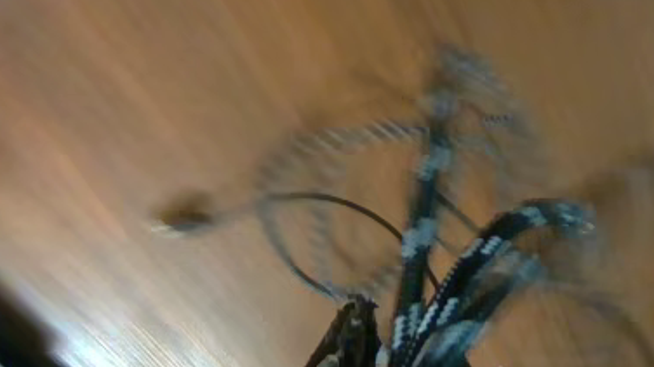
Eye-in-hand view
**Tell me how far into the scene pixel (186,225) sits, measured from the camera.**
around 39.0 centimetres

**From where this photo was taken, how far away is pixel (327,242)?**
around 42.5 centimetres

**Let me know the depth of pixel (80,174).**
around 36.0 centimetres

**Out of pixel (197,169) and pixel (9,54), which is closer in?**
pixel (9,54)

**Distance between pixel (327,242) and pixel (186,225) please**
around 10.0 centimetres

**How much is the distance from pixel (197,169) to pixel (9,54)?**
around 12.0 centimetres

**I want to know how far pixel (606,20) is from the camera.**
around 42.1 centimetres

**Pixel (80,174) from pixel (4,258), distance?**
around 6.6 centimetres

